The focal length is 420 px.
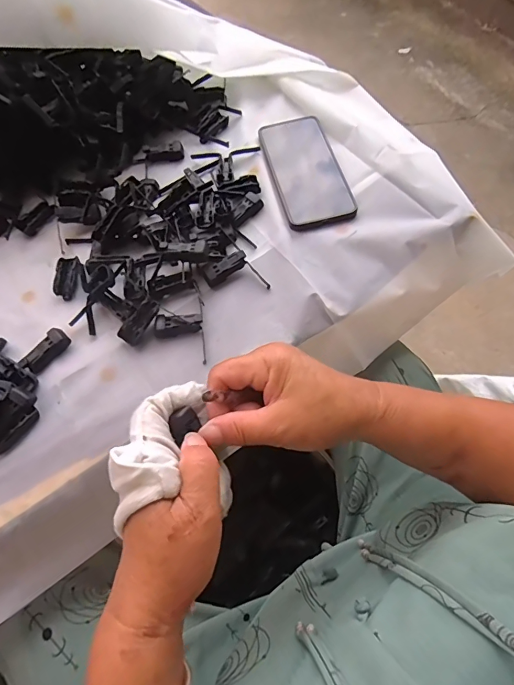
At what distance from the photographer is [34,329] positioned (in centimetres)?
42.7

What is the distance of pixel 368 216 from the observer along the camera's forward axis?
0.458 metres

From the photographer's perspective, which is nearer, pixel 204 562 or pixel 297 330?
pixel 204 562

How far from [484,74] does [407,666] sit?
1756mm

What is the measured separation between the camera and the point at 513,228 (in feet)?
3.708

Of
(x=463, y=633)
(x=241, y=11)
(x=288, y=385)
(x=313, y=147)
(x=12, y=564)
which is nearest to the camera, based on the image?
(x=463, y=633)

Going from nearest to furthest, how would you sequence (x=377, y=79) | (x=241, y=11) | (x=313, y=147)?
(x=313, y=147), (x=377, y=79), (x=241, y=11)

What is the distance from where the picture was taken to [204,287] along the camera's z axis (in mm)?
436

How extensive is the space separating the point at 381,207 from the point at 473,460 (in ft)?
0.942

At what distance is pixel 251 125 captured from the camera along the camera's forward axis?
0.533m

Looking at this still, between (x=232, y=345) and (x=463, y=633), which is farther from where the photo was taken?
(x=232, y=345)

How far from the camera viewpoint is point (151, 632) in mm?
221

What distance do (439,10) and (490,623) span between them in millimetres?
2111

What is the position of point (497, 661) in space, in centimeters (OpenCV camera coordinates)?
(10.9, 14.5, 19.1)

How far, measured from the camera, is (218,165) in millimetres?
504

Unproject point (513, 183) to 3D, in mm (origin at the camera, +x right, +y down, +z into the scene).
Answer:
(729, -453, 1194)

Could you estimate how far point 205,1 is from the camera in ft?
5.670

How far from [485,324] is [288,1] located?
5.040 feet

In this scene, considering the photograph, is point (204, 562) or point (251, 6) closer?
point (204, 562)

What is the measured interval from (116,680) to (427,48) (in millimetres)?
1980

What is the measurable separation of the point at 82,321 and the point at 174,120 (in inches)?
11.79

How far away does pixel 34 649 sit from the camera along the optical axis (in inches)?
14.35

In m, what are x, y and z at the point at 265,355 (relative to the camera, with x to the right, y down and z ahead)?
(0.005, 0.009, 0.276)
